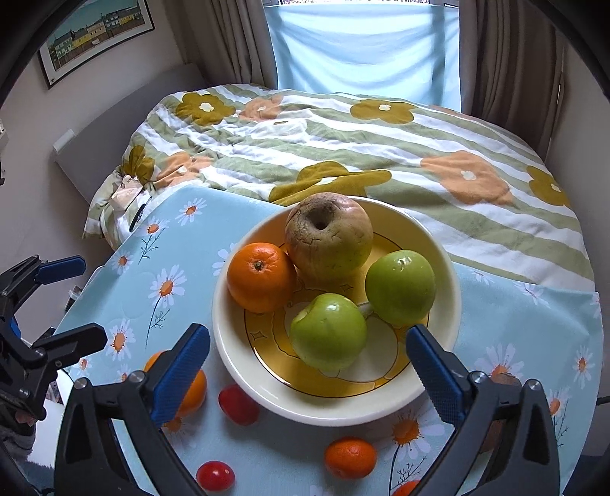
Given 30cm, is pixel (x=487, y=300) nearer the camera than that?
Yes.
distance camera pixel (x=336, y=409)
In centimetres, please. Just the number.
13.4
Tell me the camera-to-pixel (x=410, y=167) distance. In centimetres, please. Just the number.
57.1
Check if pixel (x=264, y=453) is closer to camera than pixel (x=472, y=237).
Yes.
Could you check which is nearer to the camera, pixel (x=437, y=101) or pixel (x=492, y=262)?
pixel (x=492, y=262)
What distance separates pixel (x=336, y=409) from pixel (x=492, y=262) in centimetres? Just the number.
44.9
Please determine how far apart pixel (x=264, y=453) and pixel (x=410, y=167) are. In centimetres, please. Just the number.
68.2
